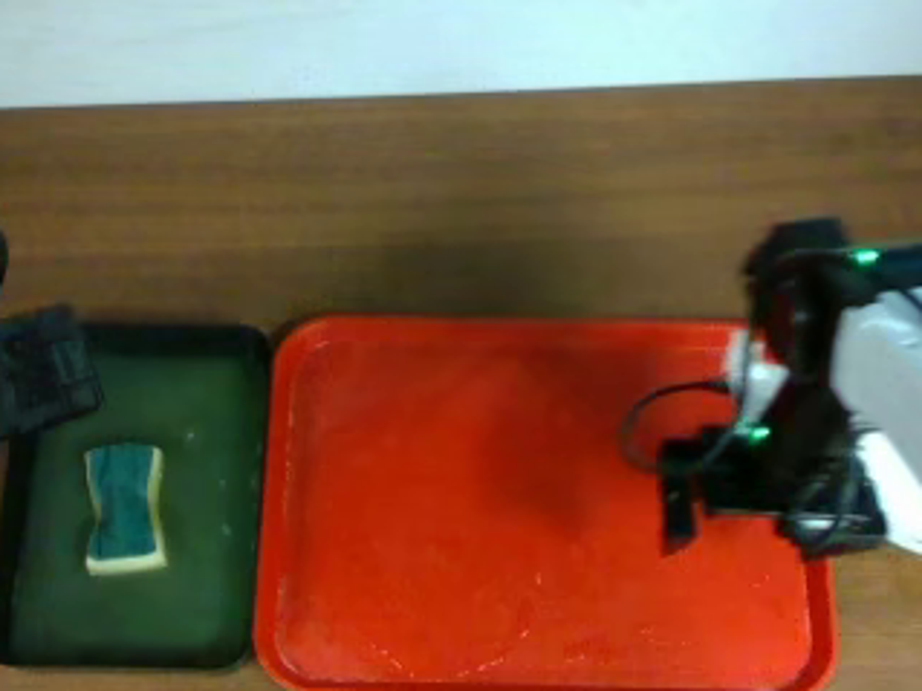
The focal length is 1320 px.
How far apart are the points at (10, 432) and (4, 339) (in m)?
0.053
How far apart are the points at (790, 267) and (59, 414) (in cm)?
42.7
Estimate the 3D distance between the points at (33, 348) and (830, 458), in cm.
46.3
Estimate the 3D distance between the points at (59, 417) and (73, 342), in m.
0.048
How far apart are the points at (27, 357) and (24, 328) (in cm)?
1.6
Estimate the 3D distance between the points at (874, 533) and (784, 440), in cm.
10.4
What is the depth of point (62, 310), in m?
0.781
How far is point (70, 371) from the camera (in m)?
0.779
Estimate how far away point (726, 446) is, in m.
0.816
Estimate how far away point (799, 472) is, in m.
0.765
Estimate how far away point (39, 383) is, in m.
0.757
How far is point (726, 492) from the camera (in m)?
0.796
